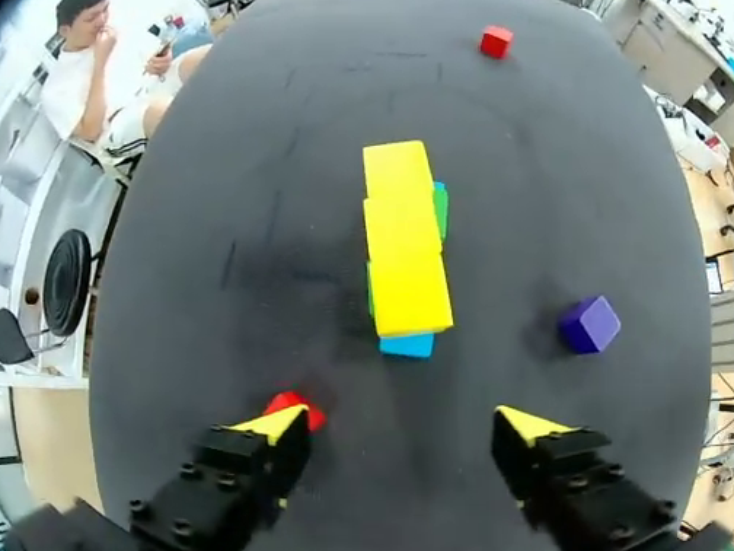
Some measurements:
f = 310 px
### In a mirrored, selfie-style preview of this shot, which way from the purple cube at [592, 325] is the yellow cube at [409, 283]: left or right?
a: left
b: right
b

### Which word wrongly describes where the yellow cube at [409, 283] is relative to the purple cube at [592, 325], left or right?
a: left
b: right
b

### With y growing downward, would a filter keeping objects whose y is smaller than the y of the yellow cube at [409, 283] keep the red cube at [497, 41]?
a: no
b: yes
b

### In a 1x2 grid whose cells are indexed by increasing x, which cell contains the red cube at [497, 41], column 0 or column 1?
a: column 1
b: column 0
a

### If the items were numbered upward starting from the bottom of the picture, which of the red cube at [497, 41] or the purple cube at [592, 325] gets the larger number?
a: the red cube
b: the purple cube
a

